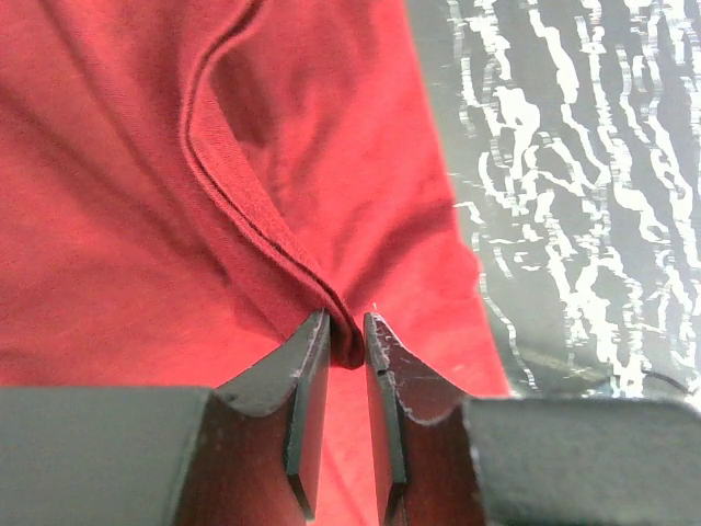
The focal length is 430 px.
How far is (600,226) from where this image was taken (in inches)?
12.97

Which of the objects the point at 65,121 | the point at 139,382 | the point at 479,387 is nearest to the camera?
the point at 65,121

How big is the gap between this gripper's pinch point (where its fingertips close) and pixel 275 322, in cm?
5.8

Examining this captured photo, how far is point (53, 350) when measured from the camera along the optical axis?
16.7 cm

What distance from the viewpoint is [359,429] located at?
232 millimetres

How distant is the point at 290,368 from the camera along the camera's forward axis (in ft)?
0.301

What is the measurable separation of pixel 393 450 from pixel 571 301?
0.971ft

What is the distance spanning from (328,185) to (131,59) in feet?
0.307

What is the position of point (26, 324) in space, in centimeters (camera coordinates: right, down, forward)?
(-12.5, 2.2, 16.3)

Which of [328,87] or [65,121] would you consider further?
[328,87]

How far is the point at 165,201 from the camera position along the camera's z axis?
17.2 cm

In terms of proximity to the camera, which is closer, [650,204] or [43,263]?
[43,263]

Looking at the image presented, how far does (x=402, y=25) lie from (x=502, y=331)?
19.9cm

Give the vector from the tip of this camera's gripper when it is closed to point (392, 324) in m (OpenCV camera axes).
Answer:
(0.025, 0.013, 0.091)

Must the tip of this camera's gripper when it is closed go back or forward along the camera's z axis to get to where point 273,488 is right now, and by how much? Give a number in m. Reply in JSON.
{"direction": "back", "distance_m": 0.087}

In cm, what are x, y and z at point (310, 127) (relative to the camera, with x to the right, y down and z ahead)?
(-1.9, -6.4, 19.5)

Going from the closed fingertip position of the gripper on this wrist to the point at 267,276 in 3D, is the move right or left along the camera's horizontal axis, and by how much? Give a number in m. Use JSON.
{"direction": "left", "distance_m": 0.034}

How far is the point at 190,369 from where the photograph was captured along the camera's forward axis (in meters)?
0.188

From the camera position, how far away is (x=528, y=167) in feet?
0.943

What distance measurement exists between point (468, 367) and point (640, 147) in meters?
0.236

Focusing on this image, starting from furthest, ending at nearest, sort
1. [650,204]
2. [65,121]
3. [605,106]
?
[650,204] > [605,106] > [65,121]

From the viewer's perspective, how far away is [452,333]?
0.264 m

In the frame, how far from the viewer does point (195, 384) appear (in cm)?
19.2

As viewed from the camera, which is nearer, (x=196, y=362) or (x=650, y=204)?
(x=196, y=362)

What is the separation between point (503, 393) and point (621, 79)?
0.254 m

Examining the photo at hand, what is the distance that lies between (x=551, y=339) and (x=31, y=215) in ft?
1.050

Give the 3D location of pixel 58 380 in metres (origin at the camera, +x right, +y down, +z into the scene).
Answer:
(-0.118, 0.046, 0.170)
